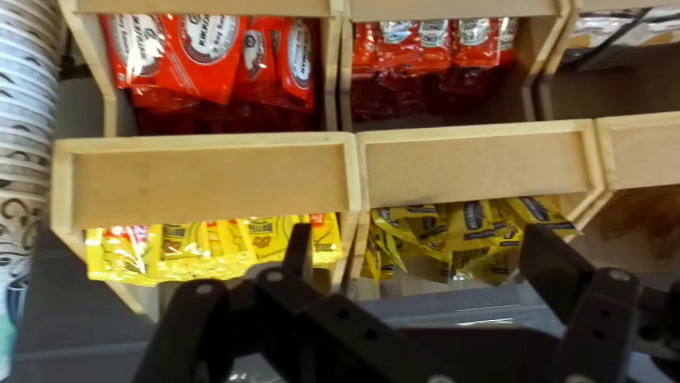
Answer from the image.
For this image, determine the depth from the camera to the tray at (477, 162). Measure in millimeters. 248 mm
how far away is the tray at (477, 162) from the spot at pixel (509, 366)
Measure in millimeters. 181 mm
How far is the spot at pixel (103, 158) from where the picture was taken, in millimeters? 213 mm
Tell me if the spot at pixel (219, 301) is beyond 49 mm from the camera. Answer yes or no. yes
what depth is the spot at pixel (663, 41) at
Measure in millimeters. 345 mm
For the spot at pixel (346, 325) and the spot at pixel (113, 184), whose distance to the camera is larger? the spot at pixel (113, 184)
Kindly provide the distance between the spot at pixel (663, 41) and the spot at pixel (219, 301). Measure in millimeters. 431 mm
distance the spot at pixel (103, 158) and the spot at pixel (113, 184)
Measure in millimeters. 15 mm
